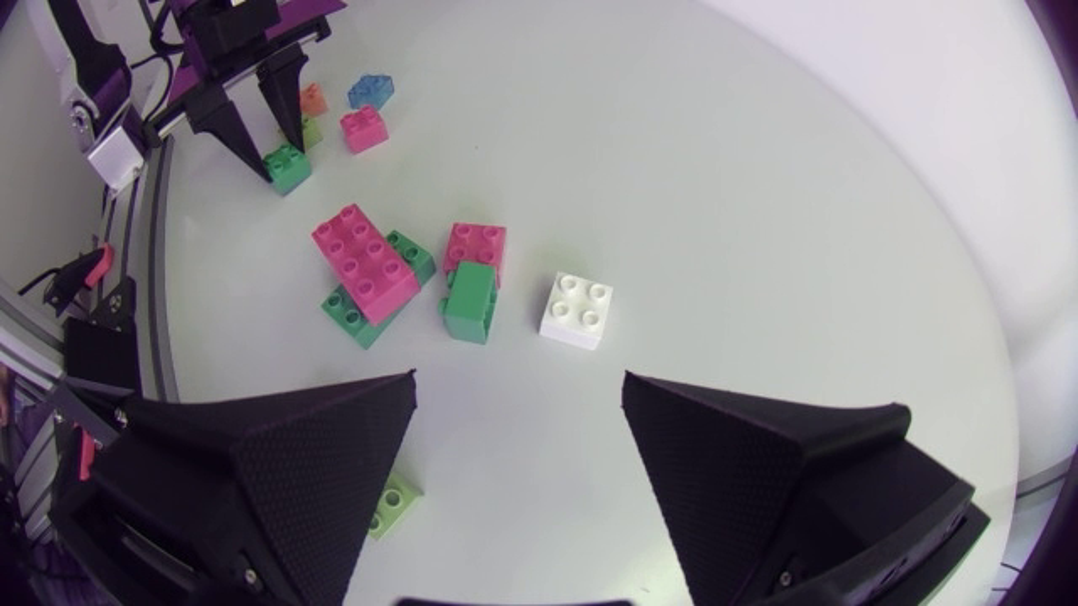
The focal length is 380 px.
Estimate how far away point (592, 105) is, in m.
0.31
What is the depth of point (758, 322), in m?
0.21
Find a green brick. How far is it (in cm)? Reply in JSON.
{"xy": [469, 302], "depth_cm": 18.2}
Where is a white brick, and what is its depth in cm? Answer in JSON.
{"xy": [576, 312], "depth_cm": 19.4}
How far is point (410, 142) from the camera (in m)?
0.28
